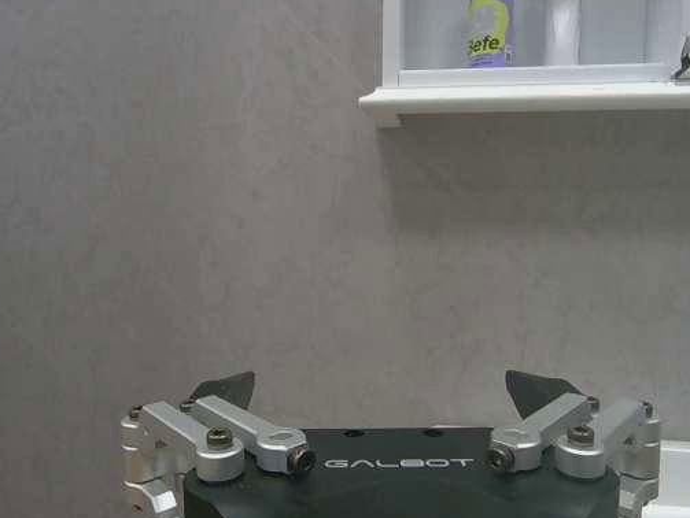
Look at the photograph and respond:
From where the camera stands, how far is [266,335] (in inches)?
27.52

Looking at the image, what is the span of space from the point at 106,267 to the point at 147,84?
0.829 ft

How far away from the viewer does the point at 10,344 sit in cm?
77.4

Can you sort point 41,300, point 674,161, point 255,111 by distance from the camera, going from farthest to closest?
point 41,300 > point 255,111 > point 674,161

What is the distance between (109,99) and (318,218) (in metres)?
0.328

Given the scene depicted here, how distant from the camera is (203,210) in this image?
702 millimetres

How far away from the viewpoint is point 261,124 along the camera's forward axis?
0.678 m

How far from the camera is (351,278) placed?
670 mm

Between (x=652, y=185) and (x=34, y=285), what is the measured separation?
2.652 feet

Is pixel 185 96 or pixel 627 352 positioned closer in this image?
pixel 627 352

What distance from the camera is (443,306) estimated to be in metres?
0.651

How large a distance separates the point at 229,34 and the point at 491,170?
368mm

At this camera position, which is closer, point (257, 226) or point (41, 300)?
point (257, 226)

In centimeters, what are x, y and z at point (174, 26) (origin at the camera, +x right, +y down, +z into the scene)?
(-21.9, -29.9, 69.0)

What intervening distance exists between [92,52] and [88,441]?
538 mm

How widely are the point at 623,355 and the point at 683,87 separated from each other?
30.3 centimetres

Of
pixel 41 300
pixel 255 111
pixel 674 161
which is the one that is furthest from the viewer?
pixel 41 300

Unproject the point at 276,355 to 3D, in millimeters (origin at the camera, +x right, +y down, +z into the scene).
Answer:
(-88, 126, 699)

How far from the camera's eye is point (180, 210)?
2.324 ft

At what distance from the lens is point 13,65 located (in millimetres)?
736

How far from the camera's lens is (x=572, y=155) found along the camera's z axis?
1.992ft

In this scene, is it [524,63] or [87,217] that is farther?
[87,217]

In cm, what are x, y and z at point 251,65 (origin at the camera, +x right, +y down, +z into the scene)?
(-11.7, -24.4, 67.5)
